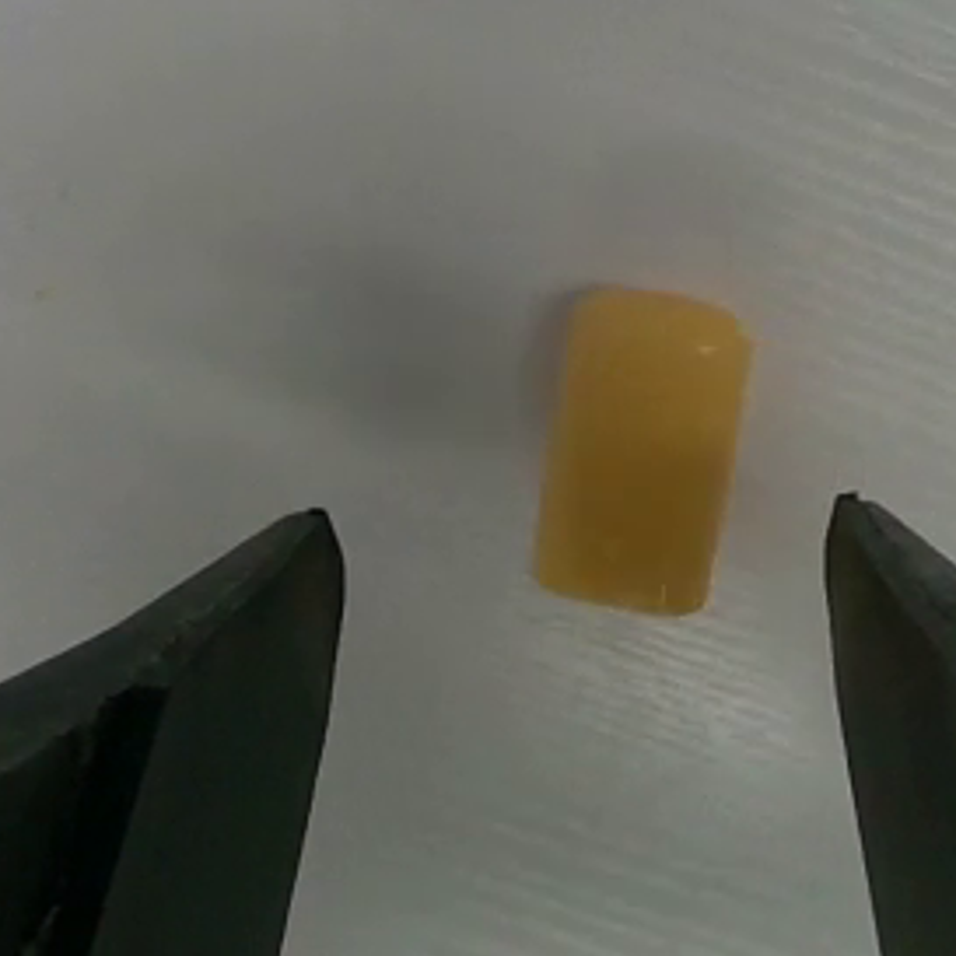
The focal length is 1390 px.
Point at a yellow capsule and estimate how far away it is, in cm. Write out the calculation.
Pixel: (642, 442)
Opposite edges: (616, 603), (667, 296)
Span in the image = √((667 − 616)² + (603 − 296)²) = 311 px
True span ≈ 4.0 cm
Depth = focal length × true span ÷ span in the image = 1390 × 4.0 ÷ 311 = 17.9 cm
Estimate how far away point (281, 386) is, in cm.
19.5
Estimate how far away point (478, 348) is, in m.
0.191
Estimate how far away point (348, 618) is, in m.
0.202
